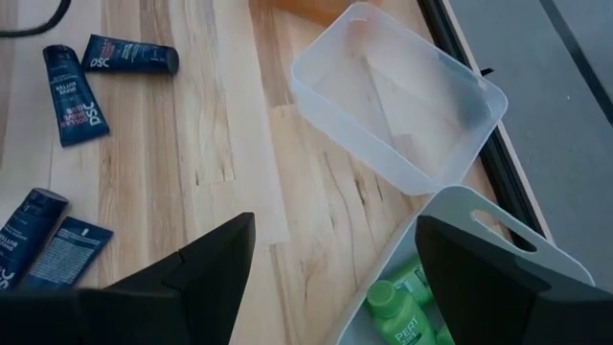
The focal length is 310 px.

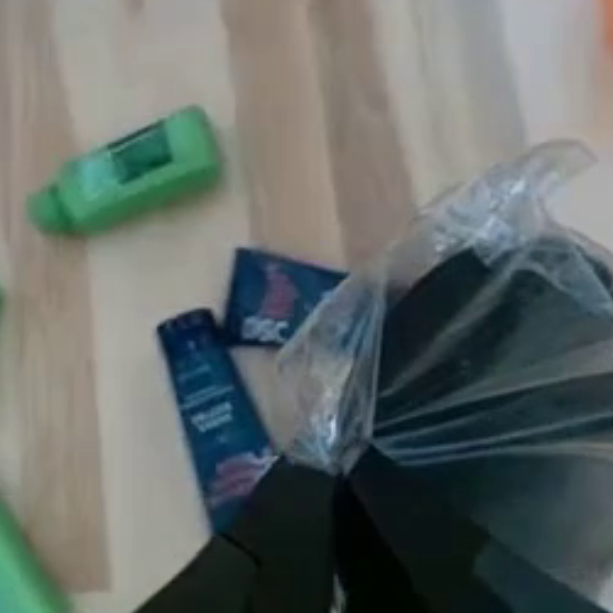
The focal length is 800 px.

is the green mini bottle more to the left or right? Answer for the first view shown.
right
